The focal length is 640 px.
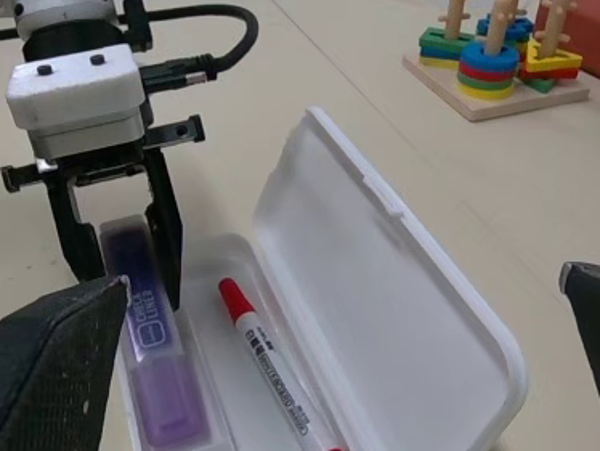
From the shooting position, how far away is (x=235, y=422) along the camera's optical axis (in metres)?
0.29

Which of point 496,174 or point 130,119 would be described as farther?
point 496,174

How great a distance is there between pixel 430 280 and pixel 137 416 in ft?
0.49

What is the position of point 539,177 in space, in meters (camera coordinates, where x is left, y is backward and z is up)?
(-0.177, -0.469, 0.035)

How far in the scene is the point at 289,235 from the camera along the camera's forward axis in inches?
13.53

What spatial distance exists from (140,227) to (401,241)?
0.16m

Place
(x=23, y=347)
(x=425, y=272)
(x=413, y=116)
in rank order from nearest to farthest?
1. (x=23, y=347)
2. (x=425, y=272)
3. (x=413, y=116)

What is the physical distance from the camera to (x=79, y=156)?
0.28m

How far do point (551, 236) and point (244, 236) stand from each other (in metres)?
0.20

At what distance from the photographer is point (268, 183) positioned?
0.36 metres

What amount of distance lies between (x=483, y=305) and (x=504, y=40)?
14.96 inches

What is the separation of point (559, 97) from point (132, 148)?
407 millimetres

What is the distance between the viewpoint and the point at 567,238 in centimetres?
41.5

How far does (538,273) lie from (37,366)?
362 millimetres

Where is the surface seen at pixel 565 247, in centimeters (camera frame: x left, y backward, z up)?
(-17.0, -40.7, -1.5)

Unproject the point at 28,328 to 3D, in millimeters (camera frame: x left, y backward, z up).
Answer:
(32, -73, -12)

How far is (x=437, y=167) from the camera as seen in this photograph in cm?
47.4

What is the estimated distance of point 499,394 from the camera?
209 millimetres

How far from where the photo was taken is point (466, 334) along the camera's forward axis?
22.5 centimetres

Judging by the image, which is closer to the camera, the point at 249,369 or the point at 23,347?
the point at 23,347

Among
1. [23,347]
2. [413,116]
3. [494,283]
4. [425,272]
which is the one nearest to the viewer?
[23,347]

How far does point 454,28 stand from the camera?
0.58 meters

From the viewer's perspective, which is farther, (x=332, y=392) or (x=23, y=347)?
(x=332, y=392)
